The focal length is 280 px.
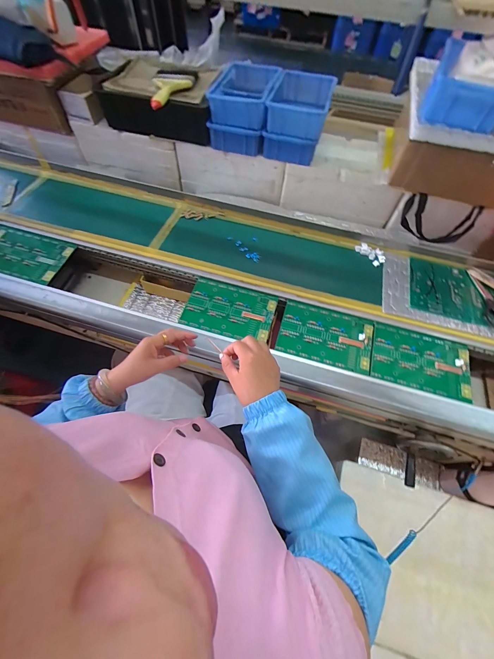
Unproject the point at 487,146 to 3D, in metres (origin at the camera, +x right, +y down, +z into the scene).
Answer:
(0.418, -0.317, 0.487)

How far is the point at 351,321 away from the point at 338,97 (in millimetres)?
961

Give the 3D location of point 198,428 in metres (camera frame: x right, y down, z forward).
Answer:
(-0.074, 0.152, 0.429)

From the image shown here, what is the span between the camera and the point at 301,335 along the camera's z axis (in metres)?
0.553

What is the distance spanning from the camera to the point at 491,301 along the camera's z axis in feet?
1.887

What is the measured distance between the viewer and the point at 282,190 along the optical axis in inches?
29.95

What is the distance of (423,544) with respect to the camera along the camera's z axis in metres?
0.561

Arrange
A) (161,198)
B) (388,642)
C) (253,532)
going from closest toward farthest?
1. (253,532)
2. (388,642)
3. (161,198)

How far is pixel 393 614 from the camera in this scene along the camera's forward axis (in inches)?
20.62

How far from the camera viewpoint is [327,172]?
685mm

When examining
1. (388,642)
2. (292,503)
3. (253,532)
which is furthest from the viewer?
(388,642)

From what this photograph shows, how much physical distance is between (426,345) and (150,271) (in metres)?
0.608

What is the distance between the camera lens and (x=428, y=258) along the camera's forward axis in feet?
2.108

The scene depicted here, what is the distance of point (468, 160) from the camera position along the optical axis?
1.744 ft

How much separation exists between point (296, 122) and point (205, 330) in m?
0.501

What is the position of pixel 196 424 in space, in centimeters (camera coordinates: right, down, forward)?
(-7.8, 14.6, 43.2)

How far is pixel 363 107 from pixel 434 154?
29.63 inches

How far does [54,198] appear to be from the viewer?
2.417 ft

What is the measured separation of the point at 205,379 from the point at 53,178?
2.292ft

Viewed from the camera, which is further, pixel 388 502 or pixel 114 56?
pixel 114 56

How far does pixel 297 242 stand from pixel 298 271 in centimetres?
8.6

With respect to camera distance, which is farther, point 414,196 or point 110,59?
point 110,59

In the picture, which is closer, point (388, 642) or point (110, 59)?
point (388, 642)
